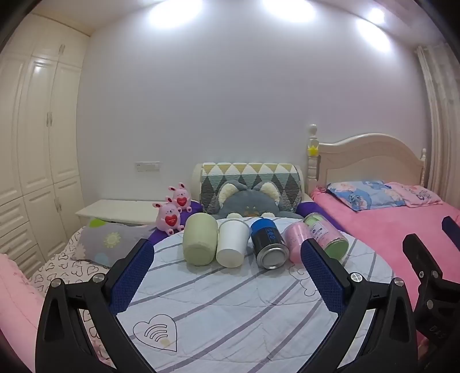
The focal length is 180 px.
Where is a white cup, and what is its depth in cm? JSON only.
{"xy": [231, 244], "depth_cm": 31.7}
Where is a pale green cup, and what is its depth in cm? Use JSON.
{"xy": [200, 244], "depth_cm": 31.7}
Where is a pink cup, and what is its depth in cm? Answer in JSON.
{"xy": [296, 242], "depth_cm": 31.4}
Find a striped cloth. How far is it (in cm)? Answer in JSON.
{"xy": [230, 301], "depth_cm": 23.5}
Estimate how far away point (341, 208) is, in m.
0.908
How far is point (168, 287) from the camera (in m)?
0.260
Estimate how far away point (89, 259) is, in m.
0.804
